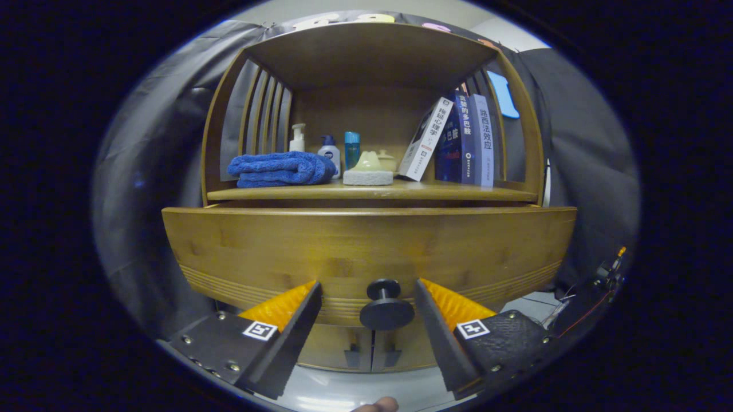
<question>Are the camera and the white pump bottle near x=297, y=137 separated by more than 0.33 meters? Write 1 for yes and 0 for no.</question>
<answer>1</answer>
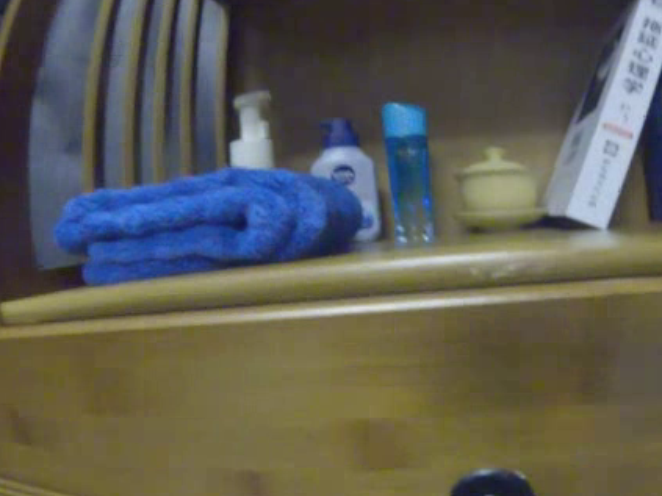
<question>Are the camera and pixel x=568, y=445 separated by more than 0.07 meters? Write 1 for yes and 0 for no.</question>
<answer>1</answer>
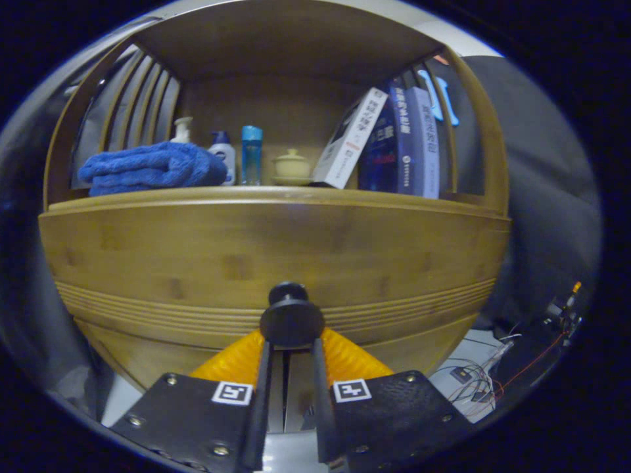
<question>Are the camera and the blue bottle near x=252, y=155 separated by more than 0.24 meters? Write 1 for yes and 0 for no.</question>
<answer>1</answer>
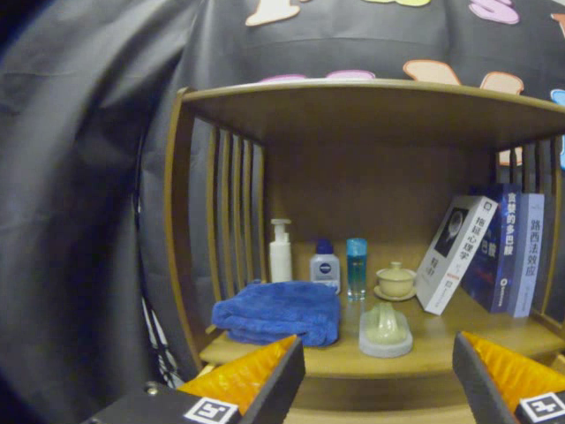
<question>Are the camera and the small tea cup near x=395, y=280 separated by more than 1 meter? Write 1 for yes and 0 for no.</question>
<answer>0</answer>
